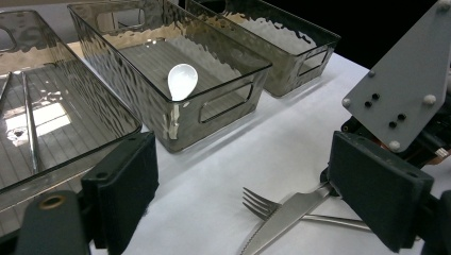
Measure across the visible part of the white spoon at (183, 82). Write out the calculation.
Physical size: about 3.9 cm
Opposite edges: (168, 82), (196, 82)
Apparent size = 196 - 168 = 28 px
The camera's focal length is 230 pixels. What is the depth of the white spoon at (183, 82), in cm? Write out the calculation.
Depth = focal length * physical size / apparent size = 230 * 3.9 / 28 = 32.0 cm
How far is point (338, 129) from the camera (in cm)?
34.2
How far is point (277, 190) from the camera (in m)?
0.248
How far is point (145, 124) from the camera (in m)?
0.284
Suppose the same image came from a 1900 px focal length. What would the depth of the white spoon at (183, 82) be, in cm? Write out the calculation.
Depth = focal length * physical size / apparent size = 1900 * 3.9 / 28 = 264.6 cm
